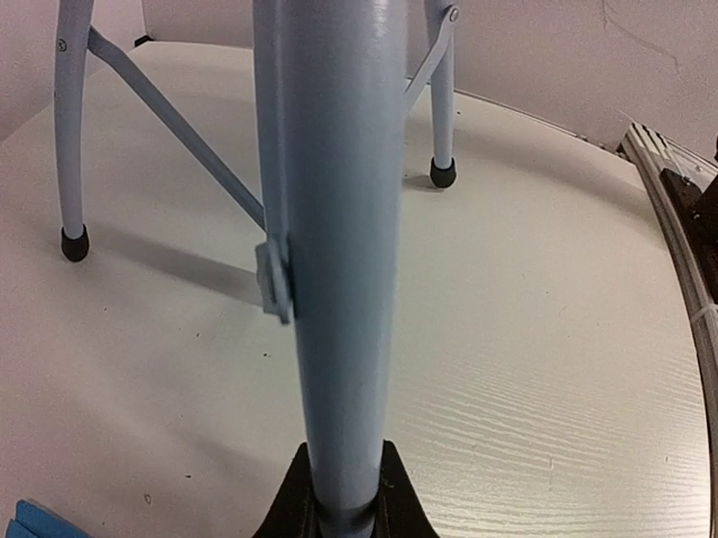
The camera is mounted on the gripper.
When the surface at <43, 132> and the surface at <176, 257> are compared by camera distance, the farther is the surface at <43, 132>.
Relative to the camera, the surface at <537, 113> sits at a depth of 0.45 metres.
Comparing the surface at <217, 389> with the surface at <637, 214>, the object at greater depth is the surface at <637, 214>.
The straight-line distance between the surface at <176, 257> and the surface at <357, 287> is 0.21 metres.
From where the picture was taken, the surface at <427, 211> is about 0.27 metres away.
